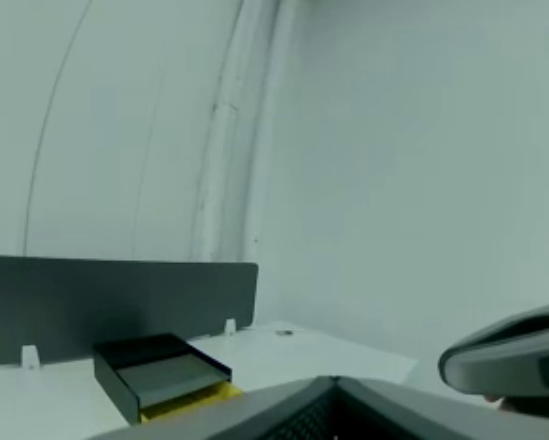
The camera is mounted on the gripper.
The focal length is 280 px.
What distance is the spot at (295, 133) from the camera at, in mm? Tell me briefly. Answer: Looking through the camera, the spot at (295, 133) is about 1367 mm away.
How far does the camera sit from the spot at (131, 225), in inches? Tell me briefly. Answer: The depth of the spot at (131, 225) is 33.6 in.
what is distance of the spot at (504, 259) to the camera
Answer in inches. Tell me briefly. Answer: The camera sees the spot at (504, 259) at a depth of 29.3 in.
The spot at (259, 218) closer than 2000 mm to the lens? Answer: yes
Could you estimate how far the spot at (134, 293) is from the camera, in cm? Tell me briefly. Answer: Along the camera's viewing axis, the spot at (134, 293) is 73.3 cm out.
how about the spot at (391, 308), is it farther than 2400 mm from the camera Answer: no
